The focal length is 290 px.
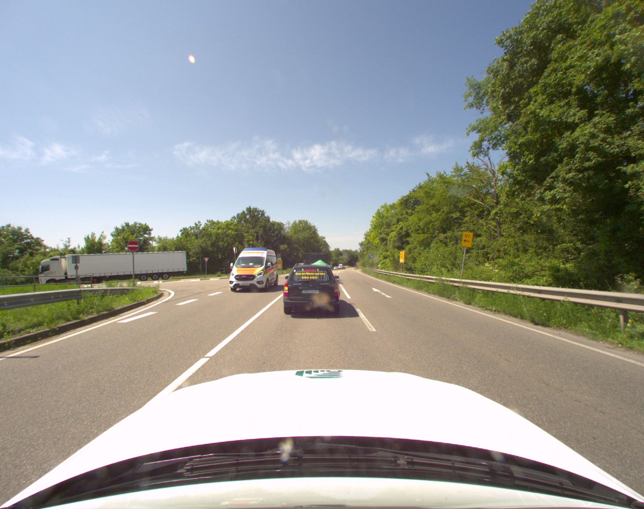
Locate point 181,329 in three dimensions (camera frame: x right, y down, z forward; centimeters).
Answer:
(-326, 172, 655)

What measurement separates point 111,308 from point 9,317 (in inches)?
87.1

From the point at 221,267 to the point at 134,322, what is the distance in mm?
48549

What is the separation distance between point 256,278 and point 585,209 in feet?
44.7

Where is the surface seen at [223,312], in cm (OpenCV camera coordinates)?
(-301, 175, 872)

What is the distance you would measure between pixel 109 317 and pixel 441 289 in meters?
12.0

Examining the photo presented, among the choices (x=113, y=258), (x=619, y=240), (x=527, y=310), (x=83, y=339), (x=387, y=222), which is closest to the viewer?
(x=83, y=339)

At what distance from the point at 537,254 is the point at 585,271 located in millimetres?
3231

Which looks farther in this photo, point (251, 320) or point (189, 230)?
point (189, 230)

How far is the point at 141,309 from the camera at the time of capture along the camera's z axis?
941 cm

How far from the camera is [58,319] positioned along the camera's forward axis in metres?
6.91

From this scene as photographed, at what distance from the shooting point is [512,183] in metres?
10.3

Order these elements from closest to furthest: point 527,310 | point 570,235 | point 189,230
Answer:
point 527,310 < point 570,235 < point 189,230

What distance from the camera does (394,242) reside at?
120ft

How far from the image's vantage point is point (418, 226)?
24419mm

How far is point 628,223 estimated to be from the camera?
8.58m

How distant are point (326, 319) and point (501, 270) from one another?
11.0m

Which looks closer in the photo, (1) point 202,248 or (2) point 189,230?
(1) point 202,248

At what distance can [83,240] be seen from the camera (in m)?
41.1

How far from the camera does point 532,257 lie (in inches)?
516

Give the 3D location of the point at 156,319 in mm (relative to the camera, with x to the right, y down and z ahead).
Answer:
(-4616, 1776, 7900)

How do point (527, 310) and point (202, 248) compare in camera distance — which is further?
point (202, 248)

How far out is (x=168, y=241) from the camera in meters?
50.6
